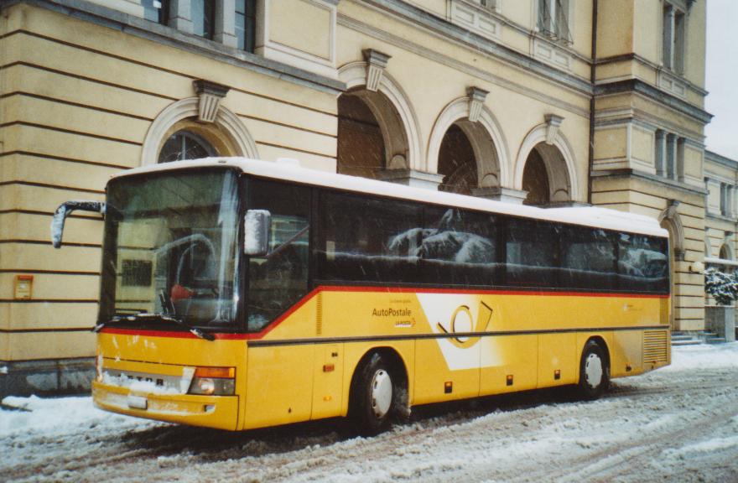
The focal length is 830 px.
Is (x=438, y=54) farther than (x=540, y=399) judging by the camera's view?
Yes

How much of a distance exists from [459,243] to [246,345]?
12.5ft

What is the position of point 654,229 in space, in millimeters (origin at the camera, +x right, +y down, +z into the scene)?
(5250, -224, 15305)

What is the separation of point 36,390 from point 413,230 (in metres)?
5.49

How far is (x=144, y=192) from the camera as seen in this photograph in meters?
8.66

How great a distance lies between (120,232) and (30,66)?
3980mm

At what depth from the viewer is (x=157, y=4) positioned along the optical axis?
43.9ft

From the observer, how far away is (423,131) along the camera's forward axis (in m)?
18.8

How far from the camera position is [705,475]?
7684 mm

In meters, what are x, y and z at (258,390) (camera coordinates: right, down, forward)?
(-1.07, 1.45, 8.11)

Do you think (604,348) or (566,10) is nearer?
(604,348)

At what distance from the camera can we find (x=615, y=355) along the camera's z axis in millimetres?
14219

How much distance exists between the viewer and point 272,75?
1473cm

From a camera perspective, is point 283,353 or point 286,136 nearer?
point 283,353

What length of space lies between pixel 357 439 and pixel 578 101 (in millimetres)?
18137

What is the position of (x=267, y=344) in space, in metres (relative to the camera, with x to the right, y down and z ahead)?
(-1.00, 1.01, 8.20)

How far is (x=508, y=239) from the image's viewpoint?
38.1ft

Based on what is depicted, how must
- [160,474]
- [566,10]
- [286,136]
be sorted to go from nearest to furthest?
1. [160,474]
2. [286,136]
3. [566,10]

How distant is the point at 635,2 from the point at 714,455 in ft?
66.4

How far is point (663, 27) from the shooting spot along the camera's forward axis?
28141mm

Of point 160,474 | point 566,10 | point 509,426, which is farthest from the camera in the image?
point 566,10

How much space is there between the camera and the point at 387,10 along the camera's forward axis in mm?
17781

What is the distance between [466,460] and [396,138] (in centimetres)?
1136
